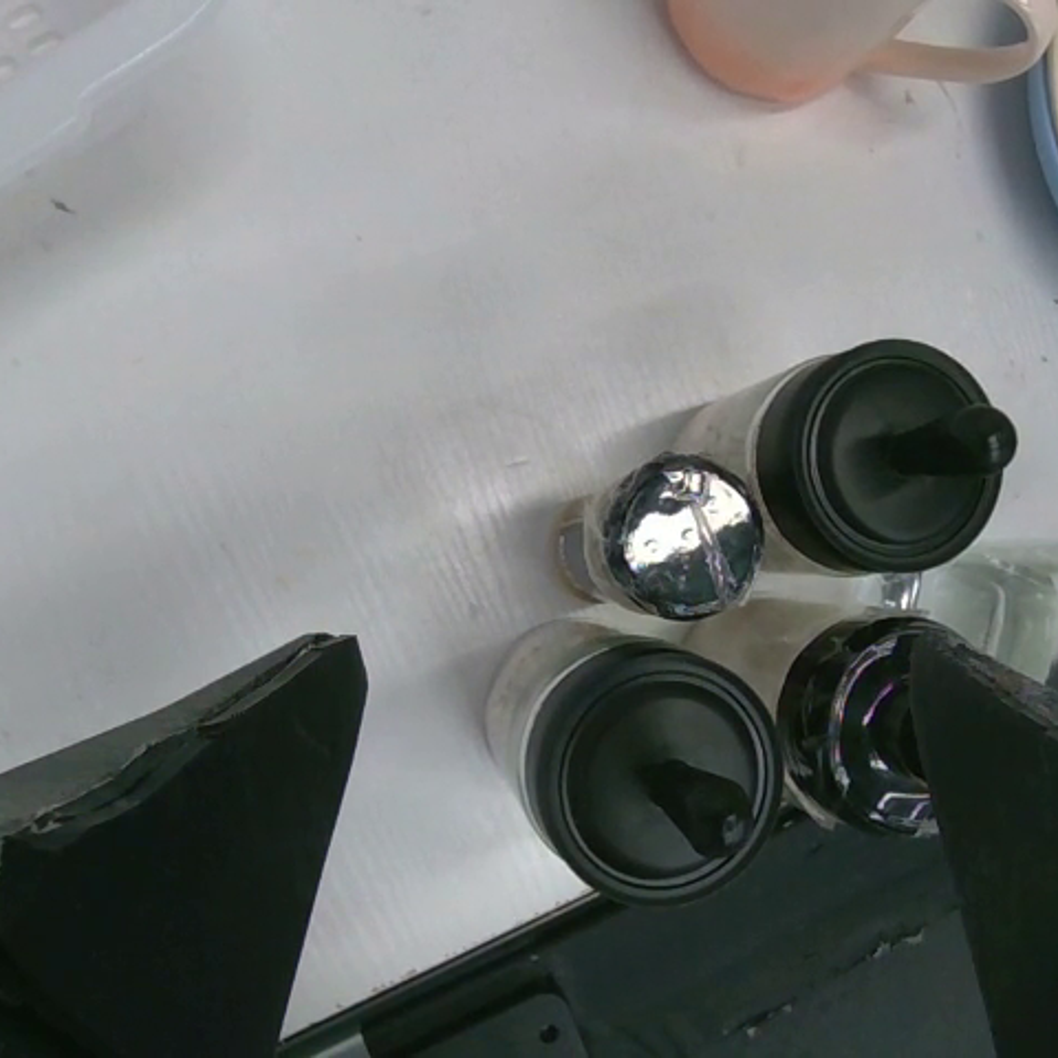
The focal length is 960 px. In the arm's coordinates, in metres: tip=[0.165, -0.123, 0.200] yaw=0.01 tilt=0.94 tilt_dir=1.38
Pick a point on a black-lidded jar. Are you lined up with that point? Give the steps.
Black-lidded jar: at (865, 441)
Where the gripper would land if lowered vertically: (489, 609)
Error right in the image ≈ 0.079 m
Error up in the image ≈ 0.046 m
Image right, in the arm's axes = (cos(yaw), sin(yaw)) = (cos(0.01), sin(0.01)) = (1.000, 0.010)
Image up, in the arm's axes = (-sin(yaw), cos(yaw)) = (-0.010, 1.000)
Move = error right × image right + error up × image up = 0.079 × (1.000, 0.010) + 0.046 × (-0.010, 1.000) = (0.079, 0.047) m
New position = tip + move = (0.165, -0.123) + (0.079, 0.047) = (0.244, -0.076) m
Distance to move = √(0.079² + 0.047²) = 0.092 m
Lined up (within 0.02 m)? 0.092 ≥ 0.02, so no
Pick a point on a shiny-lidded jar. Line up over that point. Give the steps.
Shiny-lidded jar: at (818, 655)
Where the gripper would land if lowered vertically: (489, 609)
Error right in the image ≈ 0.074 m
Error up in the image ≈ -0.009 m
Image right, in the arm's axes = (cos(yaw), sin(yaw)) = (cos(0.01), sin(0.01)) = (1.000, 0.010)
Image up, in the arm's axes = (-sin(yaw), cos(yaw)) = (-0.010, 1.000)
Move = error right × image right + error up × image up = 0.074 × (1.000, 0.010) + (-0.009) × (-0.010, 1.000) = (0.074, -0.008) m
New position = tip + move = (0.165, -0.123) + (0.074, -0.008) = (0.239, -0.131) m
Distance to move = √(0.074² + (-0.008)²) = 0.074 m
Lined up before the move (within 0.02 m)? 0.074 ≥ 0.02, so no
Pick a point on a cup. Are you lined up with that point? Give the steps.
Cup: at (781, 49)
Where the gripper would land if lowered vertically: (489, 609)
Error right in the image ≈ 0.088 m
Error up in the image ≈ 0.187 m
Image right, in the arm's axes = (cos(yaw), sin(yaw)) = (cos(0.01), sin(0.01)) = (1.000, 0.010)
Image up, in the arm's axes = (-sin(yaw), cos(yaw)) = (-0.010, 1.000)
Move = error right × image right + error up × image up = 0.088 × (1.000, 0.010) + 0.187 × (-0.010, 1.000) = (0.086, 0.188) m
New position = tip + move = (0.165, -0.123) + (0.086, 0.188) = (0.251, 0.065) m
Distance to move = √(0.086² + 0.188²) = 0.207 m
Lined up (within 0.02 m)? 0.207 ≥ 0.02, so no
